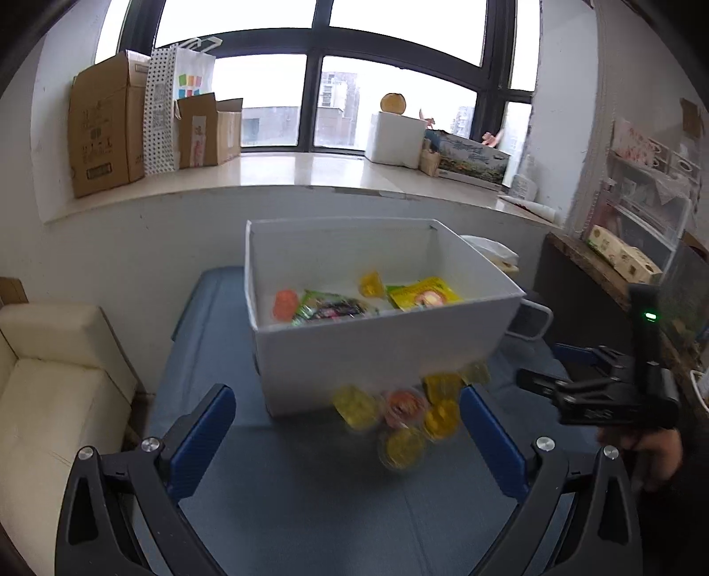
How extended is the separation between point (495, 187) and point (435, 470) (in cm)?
95.3

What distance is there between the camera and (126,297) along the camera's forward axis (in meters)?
0.498

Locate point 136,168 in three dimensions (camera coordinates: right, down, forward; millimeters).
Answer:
(-566, -367, 486)

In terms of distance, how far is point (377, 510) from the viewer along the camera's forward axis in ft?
0.606

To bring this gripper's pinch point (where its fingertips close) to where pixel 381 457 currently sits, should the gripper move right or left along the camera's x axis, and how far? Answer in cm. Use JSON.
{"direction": "right", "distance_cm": 3.0}

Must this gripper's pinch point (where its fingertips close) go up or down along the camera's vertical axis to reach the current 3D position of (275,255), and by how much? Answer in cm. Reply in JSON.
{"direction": "up", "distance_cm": 10.5}

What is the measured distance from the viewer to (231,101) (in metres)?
0.653

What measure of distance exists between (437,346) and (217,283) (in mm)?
348

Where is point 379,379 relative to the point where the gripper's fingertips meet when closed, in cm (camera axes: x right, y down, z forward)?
(2.9, 3.6, 13.0)

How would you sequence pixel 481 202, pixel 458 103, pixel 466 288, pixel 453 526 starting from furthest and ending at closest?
pixel 458 103 > pixel 481 202 > pixel 466 288 > pixel 453 526

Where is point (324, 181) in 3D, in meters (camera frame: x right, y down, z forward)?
(-0.049, -0.245, 0.493)

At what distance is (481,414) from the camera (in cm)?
8.8

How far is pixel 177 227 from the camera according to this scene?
1.445 feet

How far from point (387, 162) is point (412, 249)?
522 millimetres

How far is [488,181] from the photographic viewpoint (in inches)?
31.60

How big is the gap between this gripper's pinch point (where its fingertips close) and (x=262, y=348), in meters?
0.083

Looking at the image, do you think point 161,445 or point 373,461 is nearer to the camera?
point 161,445

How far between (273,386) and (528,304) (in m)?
0.371

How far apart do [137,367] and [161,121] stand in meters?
0.724

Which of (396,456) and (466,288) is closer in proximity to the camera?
(396,456)

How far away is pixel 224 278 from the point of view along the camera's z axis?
0.424 metres

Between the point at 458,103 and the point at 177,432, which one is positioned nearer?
the point at 177,432

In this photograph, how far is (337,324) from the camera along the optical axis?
0.194m

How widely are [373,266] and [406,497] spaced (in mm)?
323

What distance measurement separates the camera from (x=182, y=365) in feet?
0.900

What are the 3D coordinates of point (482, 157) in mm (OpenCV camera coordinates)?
(447, -504, 738)

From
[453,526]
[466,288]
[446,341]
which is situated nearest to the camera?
[453,526]
